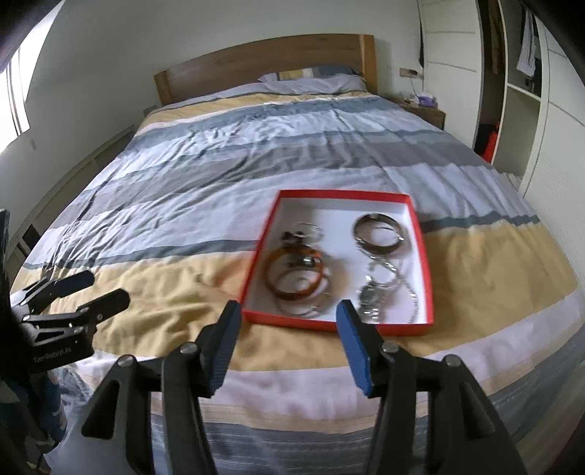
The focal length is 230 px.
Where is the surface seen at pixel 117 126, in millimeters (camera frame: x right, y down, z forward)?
(-1628, -1127, 1427)

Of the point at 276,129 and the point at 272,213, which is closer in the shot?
the point at 272,213

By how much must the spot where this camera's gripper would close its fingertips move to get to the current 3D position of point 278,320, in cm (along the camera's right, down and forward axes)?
(-1.2, 4.1, 9.4)

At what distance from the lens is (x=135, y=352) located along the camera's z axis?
0.713 feet

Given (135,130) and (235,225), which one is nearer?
(235,225)

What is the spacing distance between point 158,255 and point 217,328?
0.31 meters

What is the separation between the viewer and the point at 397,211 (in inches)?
12.79

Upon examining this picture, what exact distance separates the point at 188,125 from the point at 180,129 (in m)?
0.07

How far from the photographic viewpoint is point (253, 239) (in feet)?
1.11

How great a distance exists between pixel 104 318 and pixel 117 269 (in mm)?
276

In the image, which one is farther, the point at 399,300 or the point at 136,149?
the point at 136,149

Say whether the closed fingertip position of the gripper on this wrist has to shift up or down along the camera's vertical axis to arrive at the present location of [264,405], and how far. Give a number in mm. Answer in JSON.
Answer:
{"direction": "down", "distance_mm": 112}

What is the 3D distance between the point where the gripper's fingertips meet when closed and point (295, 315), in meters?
0.13

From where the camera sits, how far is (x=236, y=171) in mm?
505

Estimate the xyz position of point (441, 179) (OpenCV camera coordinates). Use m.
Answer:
(0.312, -0.136, 0.370)

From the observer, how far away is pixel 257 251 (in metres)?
0.28

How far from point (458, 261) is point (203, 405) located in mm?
355

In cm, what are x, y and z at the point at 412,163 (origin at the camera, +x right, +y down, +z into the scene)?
(27.9, -18.5, 43.0)

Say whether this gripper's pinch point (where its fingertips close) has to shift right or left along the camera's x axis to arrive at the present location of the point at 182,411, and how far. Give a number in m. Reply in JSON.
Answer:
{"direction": "left", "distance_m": 0.030}

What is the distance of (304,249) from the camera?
0.981 ft

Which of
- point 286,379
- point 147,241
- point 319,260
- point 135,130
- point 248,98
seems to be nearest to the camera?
point 286,379

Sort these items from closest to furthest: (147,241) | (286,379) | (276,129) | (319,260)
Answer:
(286,379) → (319,260) → (147,241) → (276,129)

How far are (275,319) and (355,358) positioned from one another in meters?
0.15

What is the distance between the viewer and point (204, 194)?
1.480ft

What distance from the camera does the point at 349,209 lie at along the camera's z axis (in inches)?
13.64

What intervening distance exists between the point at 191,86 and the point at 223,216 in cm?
180.1

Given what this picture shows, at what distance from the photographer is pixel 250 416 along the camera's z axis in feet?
0.50
